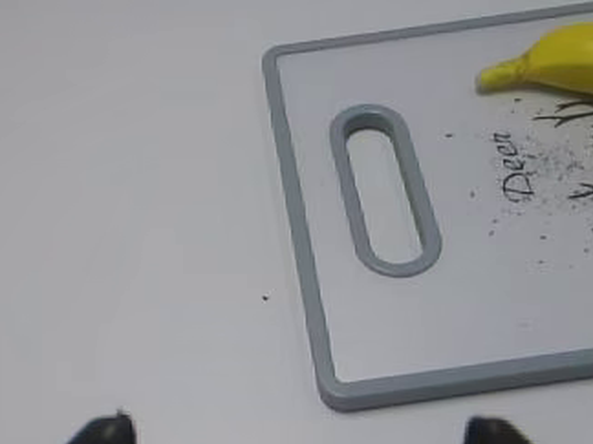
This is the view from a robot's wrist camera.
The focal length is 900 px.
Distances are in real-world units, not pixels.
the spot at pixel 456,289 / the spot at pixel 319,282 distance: 61 mm
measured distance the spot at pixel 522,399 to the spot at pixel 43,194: 253 mm
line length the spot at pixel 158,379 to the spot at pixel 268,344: 50 mm
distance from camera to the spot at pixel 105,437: 108 mm
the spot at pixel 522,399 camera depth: 371 mm
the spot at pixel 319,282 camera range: 408 mm
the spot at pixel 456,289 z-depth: 400 mm
